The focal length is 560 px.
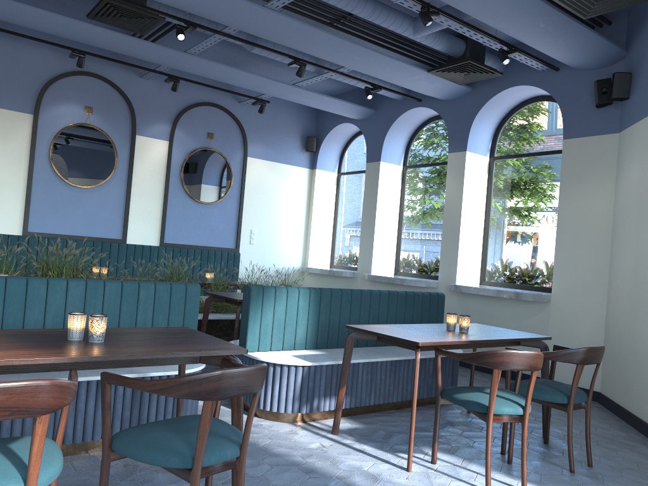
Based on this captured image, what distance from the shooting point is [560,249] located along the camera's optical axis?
19.6 ft

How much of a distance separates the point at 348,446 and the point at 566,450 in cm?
158

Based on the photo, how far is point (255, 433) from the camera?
3.75m

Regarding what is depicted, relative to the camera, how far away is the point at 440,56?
272 inches

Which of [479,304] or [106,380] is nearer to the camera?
[106,380]

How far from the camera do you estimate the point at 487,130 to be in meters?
7.25

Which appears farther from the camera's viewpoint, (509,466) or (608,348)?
(608,348)

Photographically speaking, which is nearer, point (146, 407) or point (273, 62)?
point (146, 407)

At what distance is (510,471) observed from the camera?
11.3 feet

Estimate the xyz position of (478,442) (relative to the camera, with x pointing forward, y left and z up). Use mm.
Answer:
(3963, -1093, -1405)

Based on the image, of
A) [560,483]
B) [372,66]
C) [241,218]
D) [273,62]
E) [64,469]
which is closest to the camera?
[64,469]

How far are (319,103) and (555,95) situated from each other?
3.26 m

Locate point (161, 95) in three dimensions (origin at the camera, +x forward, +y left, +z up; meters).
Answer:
(8.07, 2.34, 2.13)

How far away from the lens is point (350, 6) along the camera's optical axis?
5313 mm

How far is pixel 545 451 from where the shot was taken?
3874 millimetres

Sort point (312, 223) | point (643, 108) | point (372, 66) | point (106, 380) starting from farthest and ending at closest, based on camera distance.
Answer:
1. point (312, 223)
2. point (372, 66)
3. point (643, 108)
4. point (106, 380)

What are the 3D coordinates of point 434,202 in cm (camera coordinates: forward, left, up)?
(811, -160, 58)

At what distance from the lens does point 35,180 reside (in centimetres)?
713

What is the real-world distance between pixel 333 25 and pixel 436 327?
12.5 ft

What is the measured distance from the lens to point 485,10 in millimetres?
4706

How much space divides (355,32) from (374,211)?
2.67 metres

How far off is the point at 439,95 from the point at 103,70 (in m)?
4.49

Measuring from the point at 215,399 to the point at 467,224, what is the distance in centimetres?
568
